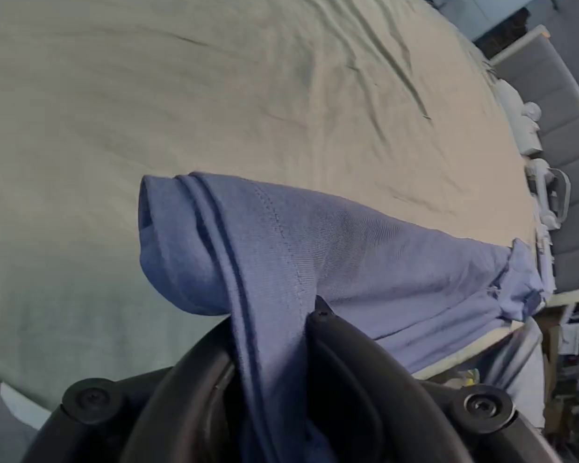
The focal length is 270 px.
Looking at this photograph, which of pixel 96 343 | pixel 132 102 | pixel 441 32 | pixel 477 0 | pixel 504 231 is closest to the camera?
pixel 96 343

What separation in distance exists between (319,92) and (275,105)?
67 millimetres

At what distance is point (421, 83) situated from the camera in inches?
15.69

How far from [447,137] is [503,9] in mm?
2952

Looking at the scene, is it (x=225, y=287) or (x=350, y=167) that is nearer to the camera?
(x=225, y=287)

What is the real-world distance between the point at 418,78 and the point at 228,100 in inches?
15.21

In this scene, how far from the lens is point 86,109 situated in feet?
0.509

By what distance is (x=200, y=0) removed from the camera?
21.7 centimetres

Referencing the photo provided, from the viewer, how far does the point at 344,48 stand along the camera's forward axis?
310 millimetres

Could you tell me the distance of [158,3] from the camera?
0.630 ft

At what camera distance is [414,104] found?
363 mm

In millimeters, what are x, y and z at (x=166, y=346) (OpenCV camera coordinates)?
(-84, 82, 164)

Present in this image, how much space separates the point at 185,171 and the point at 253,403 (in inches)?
6.50

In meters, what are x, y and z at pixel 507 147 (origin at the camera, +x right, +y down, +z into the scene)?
(0.667, -0.223, 0.600)

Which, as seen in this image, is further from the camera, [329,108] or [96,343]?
[329,108]

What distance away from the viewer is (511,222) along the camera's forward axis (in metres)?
0.483

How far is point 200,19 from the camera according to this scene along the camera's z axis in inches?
8.41

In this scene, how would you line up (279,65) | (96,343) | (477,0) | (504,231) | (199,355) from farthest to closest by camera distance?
(477,0) → (504,231) → (279,65) → (96,343) → (199,355)

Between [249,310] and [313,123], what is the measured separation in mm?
222

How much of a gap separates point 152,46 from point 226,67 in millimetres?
78

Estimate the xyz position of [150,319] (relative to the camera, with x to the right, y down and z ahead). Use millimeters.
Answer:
(-94, 64, 162)

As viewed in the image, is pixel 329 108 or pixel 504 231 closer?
pixel 329 108

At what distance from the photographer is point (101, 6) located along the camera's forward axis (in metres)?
0.160
